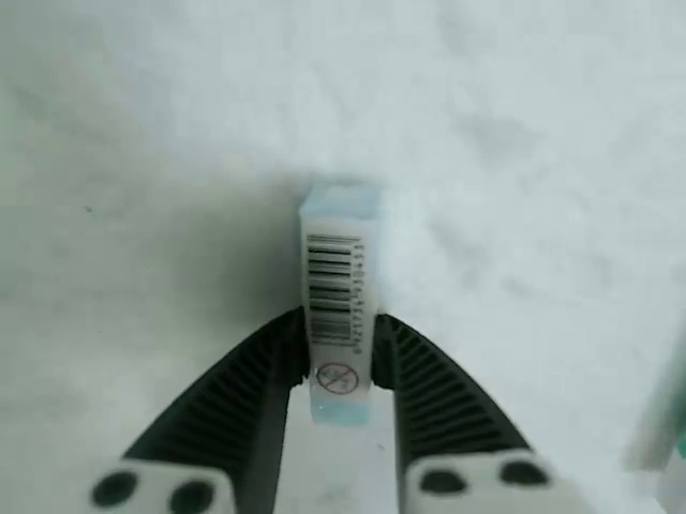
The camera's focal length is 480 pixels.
<question>Of point (591, 69) and point (251, 215), which sits deeper in the scene?</question>
<answer>Point (251, 215).</answer>
<question>Of point (530, 342) and point (486, 495), which sits deeper in the scene?</question>
<answer>Point (530, 342).</answer>
<question>what is distance of point (538, 308) to the camera</question>
<answer>About 0.130 m.</answer>
<question>What is the distance between the camera and point (537, 247)?</question>
<answer>About 0.121 m.</answer>
